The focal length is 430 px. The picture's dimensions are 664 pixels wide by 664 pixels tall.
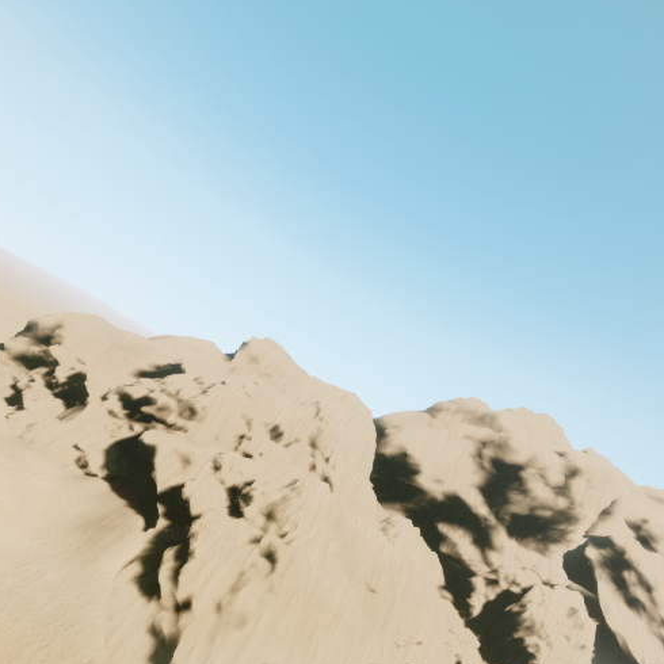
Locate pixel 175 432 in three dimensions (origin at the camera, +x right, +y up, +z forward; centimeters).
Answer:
(-1953, -1286, 5153)

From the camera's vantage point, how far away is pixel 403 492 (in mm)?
76124

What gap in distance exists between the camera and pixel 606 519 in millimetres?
73846

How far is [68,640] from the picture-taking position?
23.1 meters

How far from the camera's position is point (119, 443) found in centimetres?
5054

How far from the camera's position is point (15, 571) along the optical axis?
2574 cm

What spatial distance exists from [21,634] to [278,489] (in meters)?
23.0

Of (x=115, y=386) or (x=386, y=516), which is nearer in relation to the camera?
(x=115, y=386)

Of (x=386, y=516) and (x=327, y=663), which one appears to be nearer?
(x=327, y=663)

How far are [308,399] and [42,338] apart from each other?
1764 inches

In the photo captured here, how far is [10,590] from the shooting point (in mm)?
24009

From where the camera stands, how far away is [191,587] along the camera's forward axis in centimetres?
2879

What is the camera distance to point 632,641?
221 ft

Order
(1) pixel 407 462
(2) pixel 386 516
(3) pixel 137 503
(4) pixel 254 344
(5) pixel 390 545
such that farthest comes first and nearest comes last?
(1) pixel 407 462
(4) pixel 254 344
(2) pixel 386 516
(5) pixel 390 545
(3) pixel 137 503

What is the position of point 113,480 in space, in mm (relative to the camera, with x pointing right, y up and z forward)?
(-24434, -16781, 45215)

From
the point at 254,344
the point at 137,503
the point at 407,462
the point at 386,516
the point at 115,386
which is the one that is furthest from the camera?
the point at 407,462

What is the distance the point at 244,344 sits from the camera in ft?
238

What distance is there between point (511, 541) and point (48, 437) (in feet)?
225

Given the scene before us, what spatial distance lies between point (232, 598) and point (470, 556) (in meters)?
51.1

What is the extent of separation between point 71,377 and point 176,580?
4221cm

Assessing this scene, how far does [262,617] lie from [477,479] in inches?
2330

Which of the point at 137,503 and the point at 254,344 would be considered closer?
the point at 137,503

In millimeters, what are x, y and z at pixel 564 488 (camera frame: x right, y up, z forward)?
(37408, -25998, 71895)
